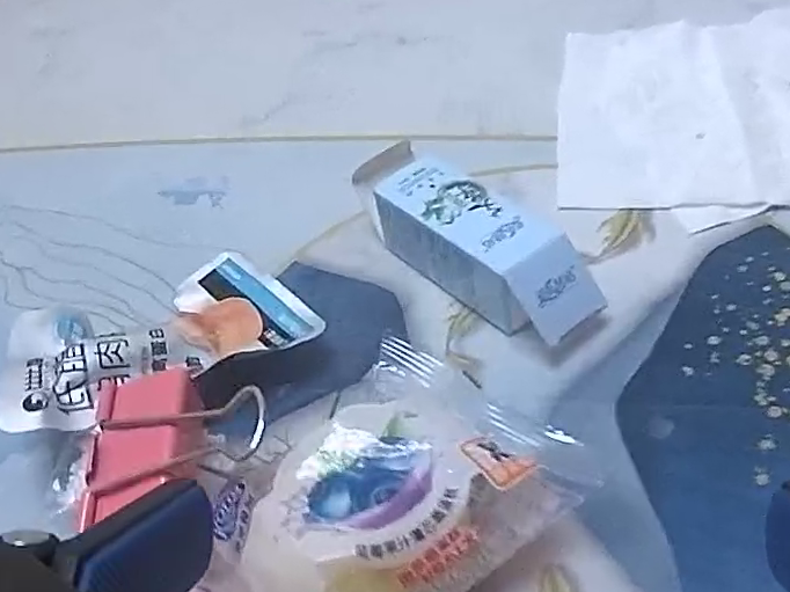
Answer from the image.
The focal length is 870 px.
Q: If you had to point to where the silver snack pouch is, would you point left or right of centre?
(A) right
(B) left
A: B
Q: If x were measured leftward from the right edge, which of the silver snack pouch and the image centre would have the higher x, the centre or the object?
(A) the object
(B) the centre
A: A
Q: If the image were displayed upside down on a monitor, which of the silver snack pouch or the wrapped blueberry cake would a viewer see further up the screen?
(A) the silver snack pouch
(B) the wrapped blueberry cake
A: B
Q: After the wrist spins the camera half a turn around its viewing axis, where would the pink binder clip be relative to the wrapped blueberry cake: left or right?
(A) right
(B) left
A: A
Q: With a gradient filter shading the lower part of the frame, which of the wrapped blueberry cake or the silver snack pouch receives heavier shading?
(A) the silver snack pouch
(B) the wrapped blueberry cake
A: B
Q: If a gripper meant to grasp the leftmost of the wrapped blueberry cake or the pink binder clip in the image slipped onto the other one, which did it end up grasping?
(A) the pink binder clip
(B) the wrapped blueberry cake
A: B
